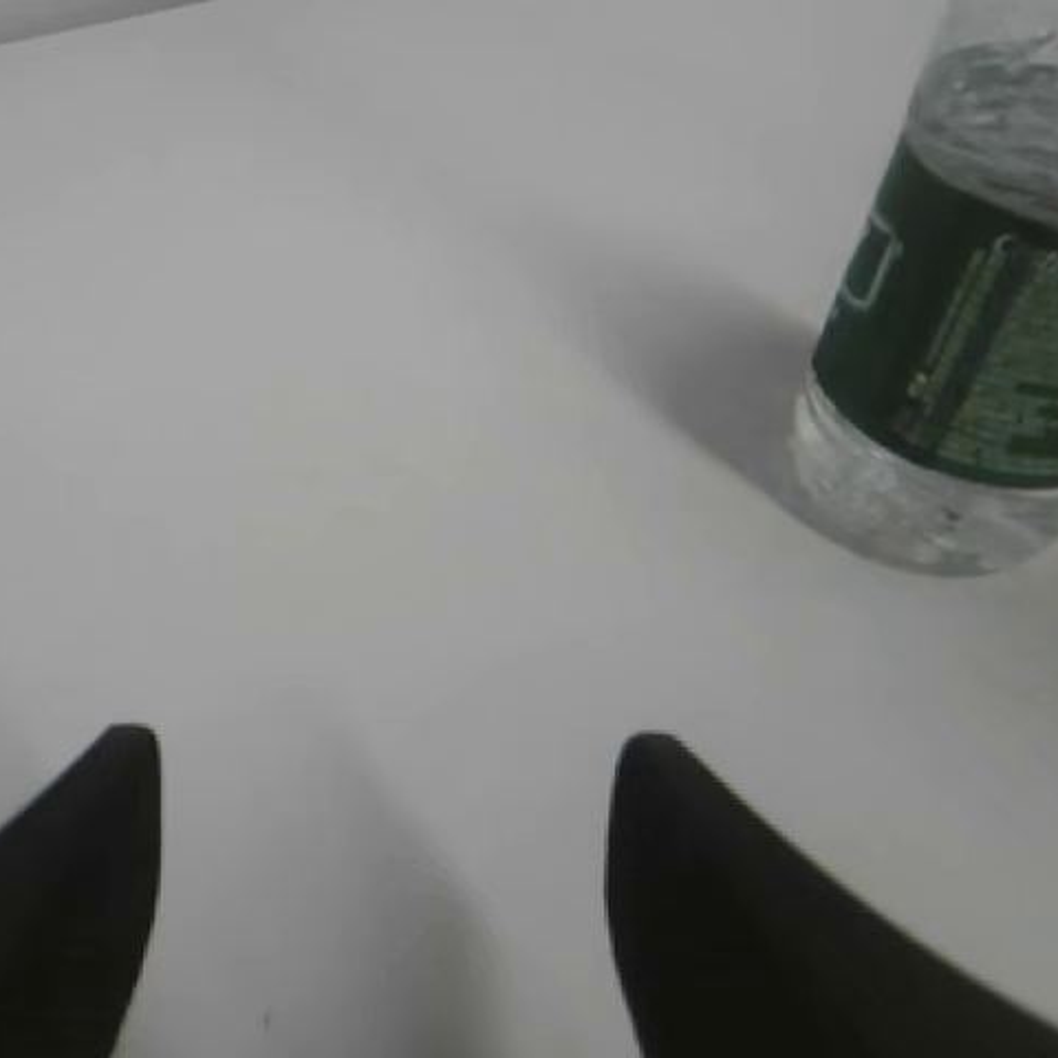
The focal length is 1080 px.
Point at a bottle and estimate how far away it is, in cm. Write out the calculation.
Location: (962, 331)
Edges: (935, 51), (935, 574)
Size in the image = 574 - 51 = 523 px
Physical size ≈ 9.8 cm
Distance = focal length * physical size / size in the image = 1080 * 9.8 / 523 = 20.2 cm
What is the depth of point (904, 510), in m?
0.21
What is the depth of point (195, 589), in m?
0.21
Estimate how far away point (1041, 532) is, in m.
0.21
